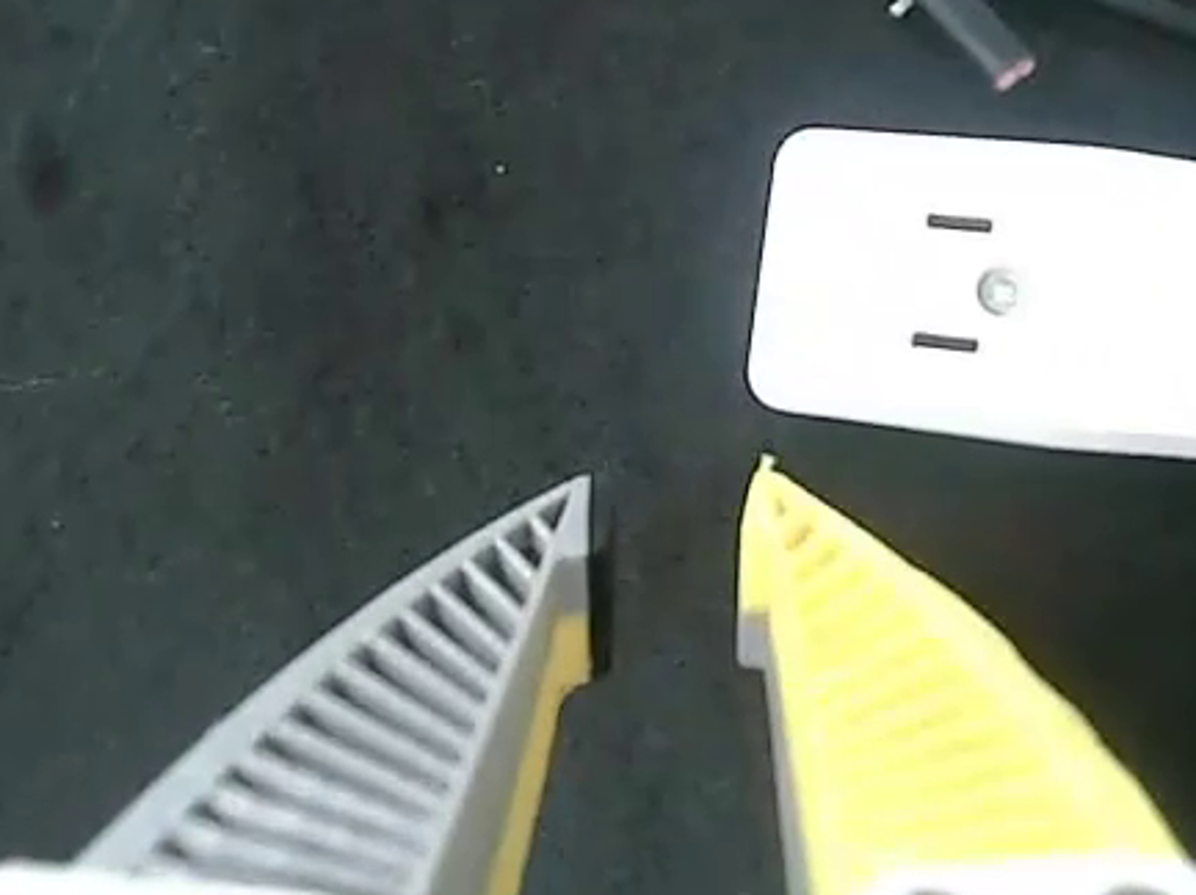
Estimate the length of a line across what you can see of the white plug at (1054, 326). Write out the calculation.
Real size ≈ 2.8 cm
Edges: (1039, 446), (1078, 148)
Apparent size = √((1078 − 1039)² + (446 − 148)²) = 301 px
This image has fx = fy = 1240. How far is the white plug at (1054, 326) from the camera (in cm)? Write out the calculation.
Depth = focal length × real size / apparent size = 1240 × 2.8 / 301 = 11.5 cm
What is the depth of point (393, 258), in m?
0.163
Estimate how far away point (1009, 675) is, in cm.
10.0
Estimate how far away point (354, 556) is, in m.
0.159
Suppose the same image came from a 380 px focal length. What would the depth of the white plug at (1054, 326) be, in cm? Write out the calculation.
Depth = focal length × real size / apparent size = 380 × 2.8 / 301 = 3.5 cm
